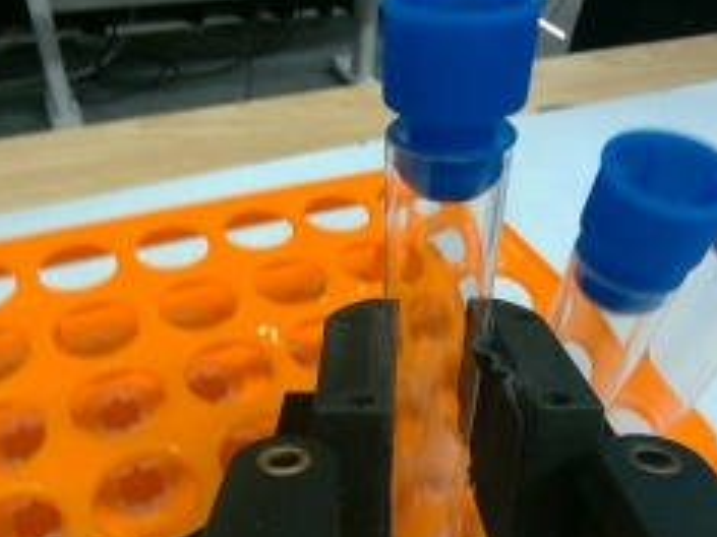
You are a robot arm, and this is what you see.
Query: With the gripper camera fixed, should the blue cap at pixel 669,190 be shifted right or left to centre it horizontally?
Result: left
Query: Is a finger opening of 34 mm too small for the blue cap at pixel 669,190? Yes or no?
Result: no
